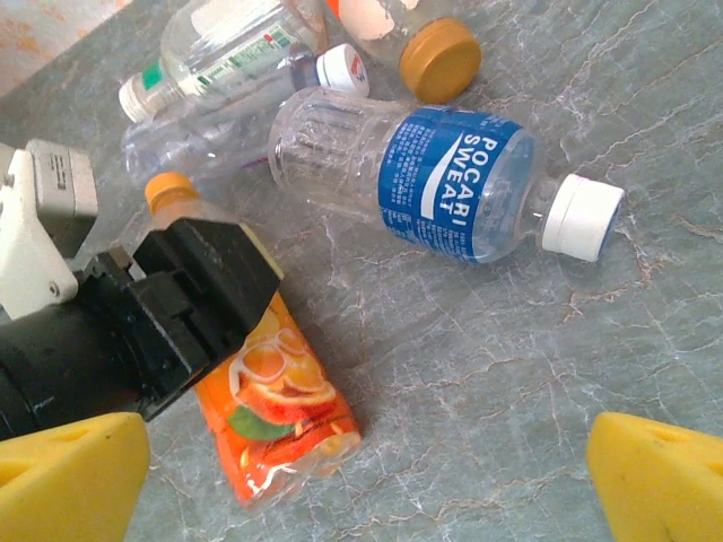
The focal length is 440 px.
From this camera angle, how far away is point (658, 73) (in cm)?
20.1

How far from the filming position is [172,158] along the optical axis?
0.974 feet

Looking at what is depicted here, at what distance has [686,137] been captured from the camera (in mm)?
190

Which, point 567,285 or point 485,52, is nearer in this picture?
point 567,285

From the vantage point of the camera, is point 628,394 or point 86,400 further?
point 628,394

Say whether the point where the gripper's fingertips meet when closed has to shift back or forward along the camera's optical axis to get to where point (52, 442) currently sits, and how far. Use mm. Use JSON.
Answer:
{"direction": "back", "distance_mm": 17}

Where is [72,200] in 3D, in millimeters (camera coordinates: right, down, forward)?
(-128, -29, 191)

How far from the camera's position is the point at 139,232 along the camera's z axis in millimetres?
363

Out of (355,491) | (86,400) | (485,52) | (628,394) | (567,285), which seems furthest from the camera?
(485,52)

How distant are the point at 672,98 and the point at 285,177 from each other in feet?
0.603

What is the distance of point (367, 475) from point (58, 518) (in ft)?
0.577

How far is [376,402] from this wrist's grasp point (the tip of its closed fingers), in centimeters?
14.2

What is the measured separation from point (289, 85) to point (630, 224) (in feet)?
0.625

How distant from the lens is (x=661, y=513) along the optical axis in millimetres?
72

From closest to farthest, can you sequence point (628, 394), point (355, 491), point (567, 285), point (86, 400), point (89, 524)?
1. point (89, 524)
2. point (86, 400)
3. point (628, 394)
4. point (567, 285)
5. point (355, 491)

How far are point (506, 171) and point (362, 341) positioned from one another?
0.397ft

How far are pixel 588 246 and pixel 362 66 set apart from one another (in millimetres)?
166

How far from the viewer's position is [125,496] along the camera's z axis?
3.41 inches

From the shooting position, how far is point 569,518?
0.586ft

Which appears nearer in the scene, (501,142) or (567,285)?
(501,142)

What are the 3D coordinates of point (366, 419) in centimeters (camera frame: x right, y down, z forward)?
(0.0, 8.0, 23.1)

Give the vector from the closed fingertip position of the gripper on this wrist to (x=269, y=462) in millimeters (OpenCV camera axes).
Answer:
(-41, 46, 89)

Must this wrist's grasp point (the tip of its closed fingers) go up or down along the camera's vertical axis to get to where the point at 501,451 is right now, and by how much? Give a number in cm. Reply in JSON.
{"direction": "down", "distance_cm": 4.7}

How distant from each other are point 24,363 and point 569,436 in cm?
20.9

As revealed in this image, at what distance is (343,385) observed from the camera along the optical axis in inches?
9.52

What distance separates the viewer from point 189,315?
0.575 feet

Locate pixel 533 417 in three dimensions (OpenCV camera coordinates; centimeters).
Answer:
(7.4, 6.6, 19.4)
